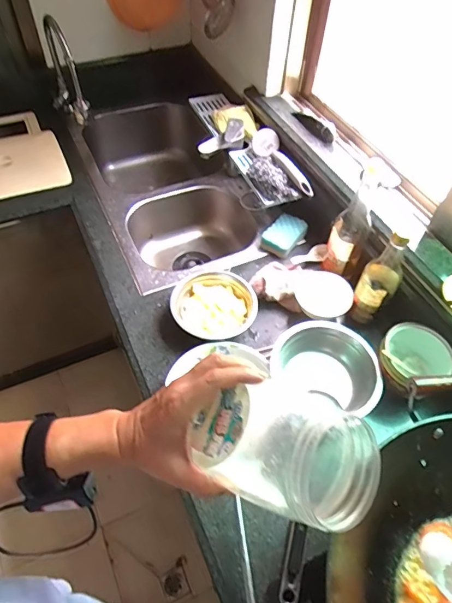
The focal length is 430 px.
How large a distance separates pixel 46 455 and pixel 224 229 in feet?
2.974

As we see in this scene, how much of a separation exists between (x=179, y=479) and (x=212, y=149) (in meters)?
0.883

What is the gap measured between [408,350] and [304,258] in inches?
11.83

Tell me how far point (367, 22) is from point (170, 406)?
1.184 metres

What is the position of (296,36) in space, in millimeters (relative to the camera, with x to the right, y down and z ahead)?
(181, -676, 1096)

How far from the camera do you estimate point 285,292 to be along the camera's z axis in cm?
89.4

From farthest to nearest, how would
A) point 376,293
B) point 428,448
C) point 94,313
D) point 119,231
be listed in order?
point 94,313 → point 119,231 → point 376,293 → point 428,448

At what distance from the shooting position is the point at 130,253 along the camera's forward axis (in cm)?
100.5

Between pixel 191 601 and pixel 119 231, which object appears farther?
pixel 191 601

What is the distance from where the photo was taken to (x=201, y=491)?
40.2 cm

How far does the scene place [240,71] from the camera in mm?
1296

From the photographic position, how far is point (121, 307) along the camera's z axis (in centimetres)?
90.7

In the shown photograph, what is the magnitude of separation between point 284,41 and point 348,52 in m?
0.204

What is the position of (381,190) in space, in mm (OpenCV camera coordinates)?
(339, -241, 934)

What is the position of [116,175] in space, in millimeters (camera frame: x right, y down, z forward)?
(-381, -440, 1492)

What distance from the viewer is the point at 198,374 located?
1.372 feet

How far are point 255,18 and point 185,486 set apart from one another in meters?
1.231

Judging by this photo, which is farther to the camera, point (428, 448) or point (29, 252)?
point (29, 252)

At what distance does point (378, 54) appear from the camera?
121.1 centimetres

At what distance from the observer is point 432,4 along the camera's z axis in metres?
1.170

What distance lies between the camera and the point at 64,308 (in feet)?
4.692

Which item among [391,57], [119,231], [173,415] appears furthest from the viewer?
[391,57]

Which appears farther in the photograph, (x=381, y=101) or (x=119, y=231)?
(x=381, y=101)
